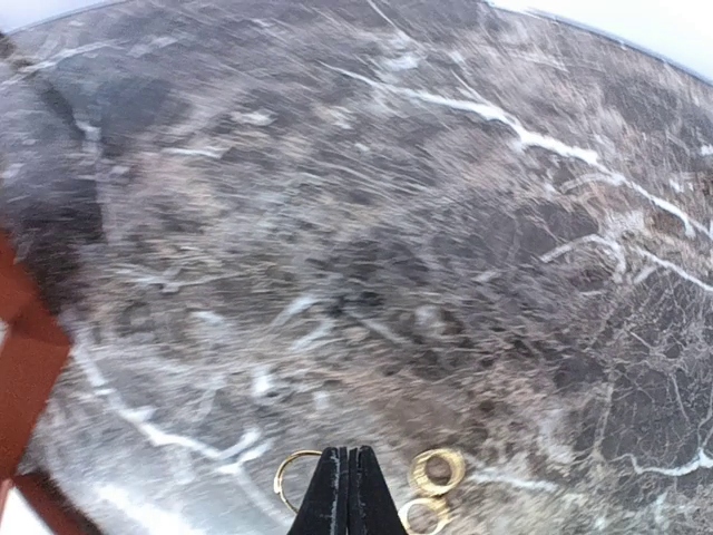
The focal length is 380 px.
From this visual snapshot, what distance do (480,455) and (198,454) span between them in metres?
0.143

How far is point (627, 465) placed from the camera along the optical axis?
0.147 meters

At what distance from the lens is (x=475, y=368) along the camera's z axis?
17.4cm

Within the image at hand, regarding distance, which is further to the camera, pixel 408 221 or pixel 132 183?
pixel 132 183

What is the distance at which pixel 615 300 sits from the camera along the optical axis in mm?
174

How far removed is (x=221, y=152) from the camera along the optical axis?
0.228m

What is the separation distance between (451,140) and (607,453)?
19.7cm

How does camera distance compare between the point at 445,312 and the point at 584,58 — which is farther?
the point at 584,58

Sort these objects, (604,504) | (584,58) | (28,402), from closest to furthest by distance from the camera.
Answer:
(604,504)
(28,402)
(584,58)

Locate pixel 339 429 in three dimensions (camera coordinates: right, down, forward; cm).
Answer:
(-0.3, 7.7, 17.3)

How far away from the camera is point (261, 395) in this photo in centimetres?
18.1

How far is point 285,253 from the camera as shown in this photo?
20.2 centimetres

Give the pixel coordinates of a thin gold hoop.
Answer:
(287, 477)

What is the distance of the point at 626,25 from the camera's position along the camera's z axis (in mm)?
238

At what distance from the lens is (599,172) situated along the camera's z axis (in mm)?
198

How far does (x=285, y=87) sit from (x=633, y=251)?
246mm

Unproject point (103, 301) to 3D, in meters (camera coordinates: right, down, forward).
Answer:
(-0.153, 0.021, 0.207)

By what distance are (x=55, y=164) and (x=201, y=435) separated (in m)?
0.255
